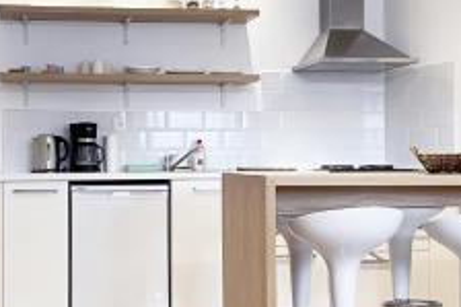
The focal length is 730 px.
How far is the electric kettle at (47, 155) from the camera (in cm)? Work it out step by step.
Endpoints: (50, 133), (50, 172)
Real size ≈ 24.3 cm
Size in pixels = 172 − 133 = 39 px
Depth = focal length × real size ÷ size in pixels = 730 × 24.3 ÷ 39 = 454.8 cm
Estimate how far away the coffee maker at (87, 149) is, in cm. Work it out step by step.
Endpoints: (86, 121), (86, 172)
Real size ≈ 32.1 cm
Size in pixels = 172 − 121 = 51 px
Depth = focal length × real size ÷ size in pixels = 730 × 32.1 ÷ 51 = 459.5 cm
